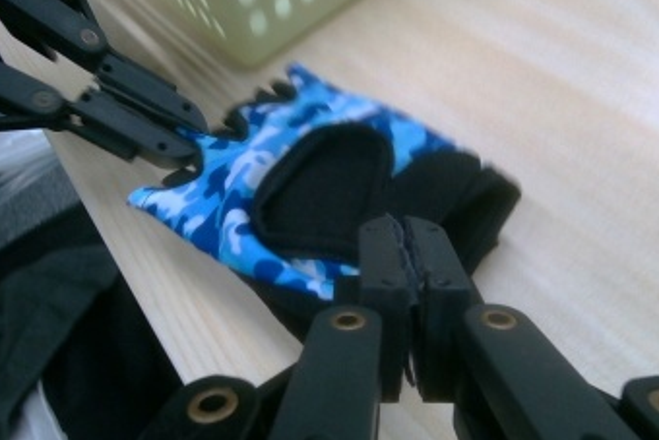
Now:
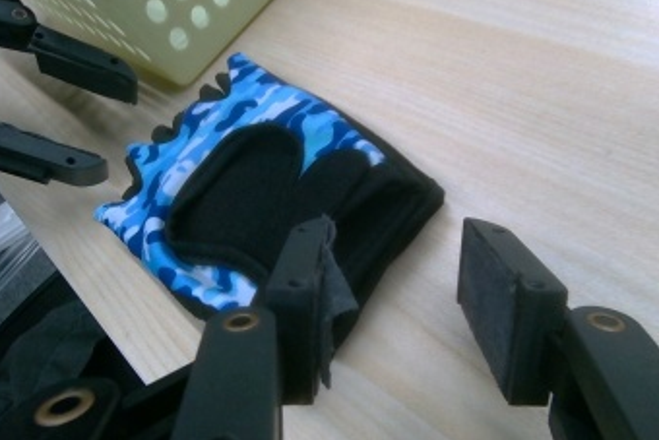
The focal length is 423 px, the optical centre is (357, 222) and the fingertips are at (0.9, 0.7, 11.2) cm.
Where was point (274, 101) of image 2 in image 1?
[348, 105]
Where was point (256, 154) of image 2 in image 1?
[337, 151]
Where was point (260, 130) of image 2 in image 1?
[342, 128]
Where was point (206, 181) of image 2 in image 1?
[287, 175]
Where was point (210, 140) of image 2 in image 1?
[285, 134]
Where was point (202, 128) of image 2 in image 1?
[271, 119]
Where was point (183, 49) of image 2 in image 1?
[259, 35]
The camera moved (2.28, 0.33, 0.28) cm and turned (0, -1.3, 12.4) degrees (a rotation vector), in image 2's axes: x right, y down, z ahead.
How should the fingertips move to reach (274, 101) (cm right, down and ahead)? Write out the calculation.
Same point in image 1: (348, 105)
Lens distortion: small
With the camera's turn undone = (348, 105) rotated by (0, 1.3, -12.4) degrees = (333, 109)
Disparity in x = 333 − 274 = 59 px
Pixels from centre = 333 − 357 = -24 px
Depth = (focal length × move right − pixels from centre × move ahead) / disparity = (423 × 2.28 − (-24) × 0.28) / 59 = (964.44 − (-6.72)) / 59 = 971.16 / 59 = 16.5 cm
Right of the camera = (x − centre x) × depth / focal length = (274 − 357) × 16.5 / 423 = -3.2 cm
Down from the camera = (y − centre y) × depth / focal length = (101 − 222) × 16.5 / 423 = -4.7 cm
Offset = (right, down, depth) − fingertips = (-3.2, -4.7, 16.5) − (0.9, 0.7, 11.2) = (-4.1, -5.4, 5.3) cm
Would closing now pinch that exact spot? no
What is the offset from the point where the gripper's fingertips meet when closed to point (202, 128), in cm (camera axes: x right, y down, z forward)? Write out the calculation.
Same point in image 1: (271, 119)
Lens distortion: small
With the camera's turn undone = (271, 119) rotated by (0, 1.3, -12.4) degrees = (261, 139)
Disparity in x = 261 − 202 = 59 px
Pixels from centre = 261 − 357 = -96 px
Depth = (focal length × move right − pixels from centre × move ahead) / disparity = (423 × 2.28 − (-96) × 0.28) / 59 = (964.44 − (-26.88)) / 59 = 991.32 / 59 = 16.8 cm
Right of the camera = (x − centre x) × depth / focal length = (202 − 357) × 16.8 / 423 = -6.2 cm
Down from the camera = (y − centre y) × depth / focal length = (128 − 222) × 16.8 / 423 = -3.7 cm
Offset = (right, down, depth) − fingertips = (-6.2, -3.7, 16.8) − (0.9, 0.7, 11.2) = (-7.1, -4.4, 5.6) cm
Would closing now pinch that exact spot? no
